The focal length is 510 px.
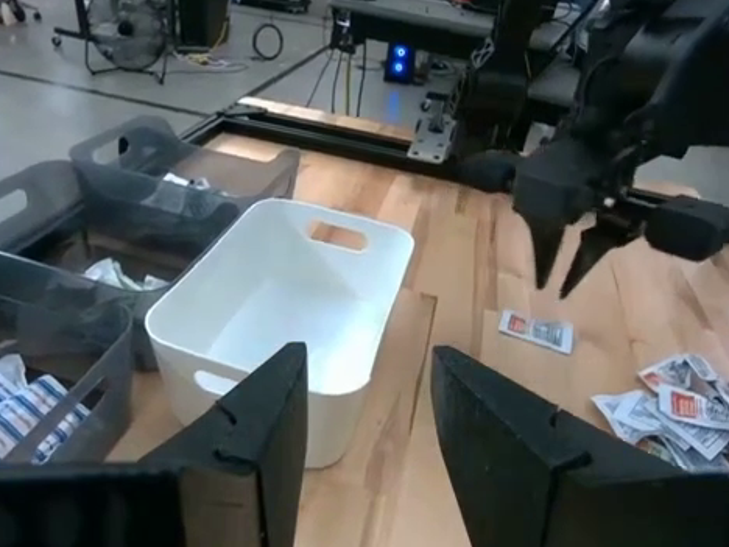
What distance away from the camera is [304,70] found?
4.00m

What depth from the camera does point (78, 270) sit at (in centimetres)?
43.7

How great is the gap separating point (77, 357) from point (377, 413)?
218 millimetres

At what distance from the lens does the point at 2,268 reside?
1.041 feet

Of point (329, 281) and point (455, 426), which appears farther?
point (329, 281)

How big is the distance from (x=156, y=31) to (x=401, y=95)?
1818 millimetres

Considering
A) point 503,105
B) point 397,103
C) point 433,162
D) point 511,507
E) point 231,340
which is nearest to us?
point 511,507

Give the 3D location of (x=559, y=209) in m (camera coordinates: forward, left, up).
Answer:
(0.345, -0.129, 0.042)

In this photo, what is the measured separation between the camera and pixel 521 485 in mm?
69

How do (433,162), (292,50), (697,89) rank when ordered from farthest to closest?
(292,50), (433,162), (697,89)

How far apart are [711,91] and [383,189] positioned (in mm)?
412

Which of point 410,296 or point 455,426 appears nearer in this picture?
point 455,426

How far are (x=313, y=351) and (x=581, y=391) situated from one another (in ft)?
0.71

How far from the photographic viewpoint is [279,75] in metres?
3.84

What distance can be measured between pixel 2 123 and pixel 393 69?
251.5 centimetres

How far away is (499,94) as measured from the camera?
632 mm

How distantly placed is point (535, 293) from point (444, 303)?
101mm

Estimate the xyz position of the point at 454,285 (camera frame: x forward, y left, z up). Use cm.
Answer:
(50.9, -8.8, -1.2)

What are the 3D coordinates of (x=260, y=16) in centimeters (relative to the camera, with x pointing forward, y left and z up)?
(503.1, 105.1, 259.9)

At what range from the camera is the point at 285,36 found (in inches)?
184.44

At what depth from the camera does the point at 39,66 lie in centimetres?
348.4

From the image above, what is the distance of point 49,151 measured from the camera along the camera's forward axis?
97.03 inches

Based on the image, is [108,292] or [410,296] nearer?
[108,292]
